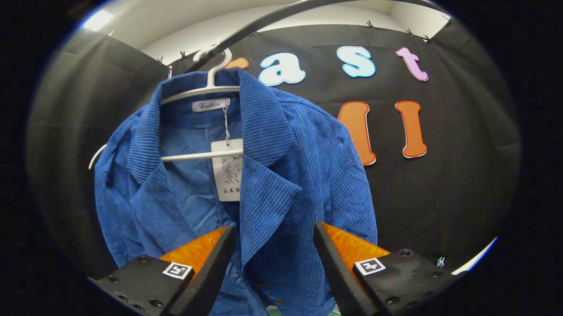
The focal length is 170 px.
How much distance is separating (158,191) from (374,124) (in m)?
0.816

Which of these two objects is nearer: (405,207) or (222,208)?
(222,208)

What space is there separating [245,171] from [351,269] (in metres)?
0.164

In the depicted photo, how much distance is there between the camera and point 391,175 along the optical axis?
2.197 feet

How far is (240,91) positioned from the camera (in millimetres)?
195

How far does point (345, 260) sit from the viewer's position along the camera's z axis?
3.24 inches

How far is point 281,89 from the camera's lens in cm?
76.9

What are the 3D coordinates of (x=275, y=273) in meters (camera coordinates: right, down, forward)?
(-0.006, 0.215, 0.211)

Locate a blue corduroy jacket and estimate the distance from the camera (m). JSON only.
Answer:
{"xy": [273, 187], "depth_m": 0.189}

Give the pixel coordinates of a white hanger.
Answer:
(201,90)

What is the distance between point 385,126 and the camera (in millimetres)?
670

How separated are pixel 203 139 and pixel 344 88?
732 millimetres

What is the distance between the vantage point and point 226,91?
0.220 m

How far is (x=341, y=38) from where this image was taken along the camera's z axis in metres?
0.716

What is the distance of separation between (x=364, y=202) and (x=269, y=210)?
0.152 meters

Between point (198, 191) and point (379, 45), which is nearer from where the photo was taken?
point (198, 191)

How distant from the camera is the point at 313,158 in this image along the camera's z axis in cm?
21.5

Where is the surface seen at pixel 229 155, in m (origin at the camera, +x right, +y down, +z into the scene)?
(-0.070, -0.004, 0.218)

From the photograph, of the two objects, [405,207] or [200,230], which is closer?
[200,230]
